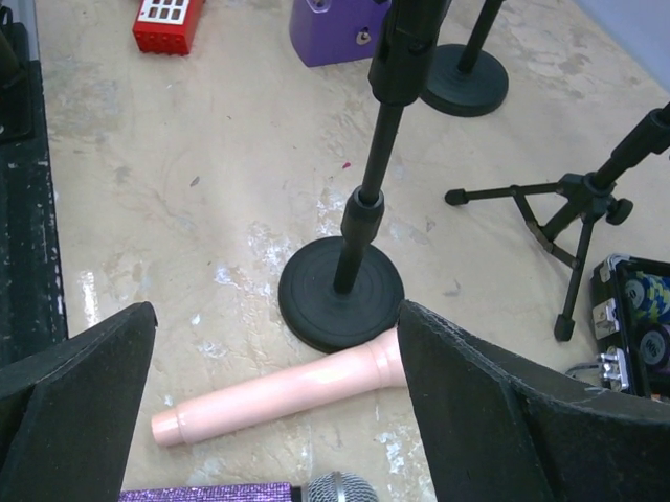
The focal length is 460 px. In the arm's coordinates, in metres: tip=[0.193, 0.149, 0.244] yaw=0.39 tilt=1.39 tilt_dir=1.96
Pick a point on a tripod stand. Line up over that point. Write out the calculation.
Tripod stand: pixel (660, 133)
Going straight down, the gripper lands at: (276, 458)
Offset right in the picture ≈ 0.246 m
Offset up in the picture ≈ 0.162 m
Picture right, in the arm's axes = (cos(yaw), sin(yaw)) = (cos(0.39), sin(0.39)) = (0.925, 0.380)
Picture up, in the arm's axes = (-sin(yaw), cos(yaw)) = (-0.380, 0.925)
Move = offset right * picture right + offset up * picture up = 0.246 * (0.925, 0.380) + 0.162 * (-0.380, 0.925) = (0.166, 0.243) m
Target = tip + move = (0.193, 0.149) + (0.166, 0.243) = (0.359, 0.392) m
Length of the move = sqrt(0.166^2 + 0.243^2) = 0.294 m
Lined up before the move (within 0.02 m)? 0.294 >= 0.02, so no
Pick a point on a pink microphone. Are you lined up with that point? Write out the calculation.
Pink microphone: pixel (360, 370)
Going straight down, the gripper lands at: (276, 458)
Offset right in the picture ≈ 0.063 m
Offset up in the picture ≈ 0.054 m
Picture right, in the arm's axes = (cos(yaw), sin(yaw)) = (cos(0.39), sin(0.39)) = (0.925, 0.380)
Picture up, in the arm's axes = (-sin(yaw), cos(yaw)) = (-0.380, 0.925)
Move = offset right * picture right + offset up * picture up = 0.063 * (0.925, 0.380) + 0.054 * (-0.380, 0.925) = (0.038, 0.074) m
Target = tip + move = (0.193, 0.149) + (0.038, 0.074) = (0.231, 0.223) m
Length of the move = sqrt(0.038^2 + 0.074^2) = 0.083 m
Lined up (within 0.02 m)? 0.083 >= 0.02, so no
